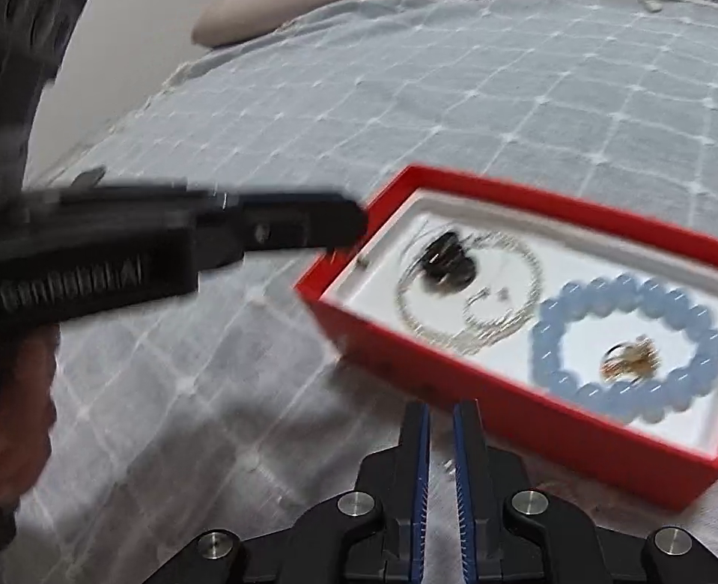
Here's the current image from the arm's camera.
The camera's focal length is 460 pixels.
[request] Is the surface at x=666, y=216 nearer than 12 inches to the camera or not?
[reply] yep
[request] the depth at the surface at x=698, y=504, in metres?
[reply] 0.126 metres
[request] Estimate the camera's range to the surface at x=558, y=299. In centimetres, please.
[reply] 17.0 centimetres
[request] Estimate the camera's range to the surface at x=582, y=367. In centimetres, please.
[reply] 14.9 centimetres
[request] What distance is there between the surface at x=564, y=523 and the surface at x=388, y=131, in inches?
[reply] 14.4 inches
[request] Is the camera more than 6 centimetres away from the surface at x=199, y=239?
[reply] yep
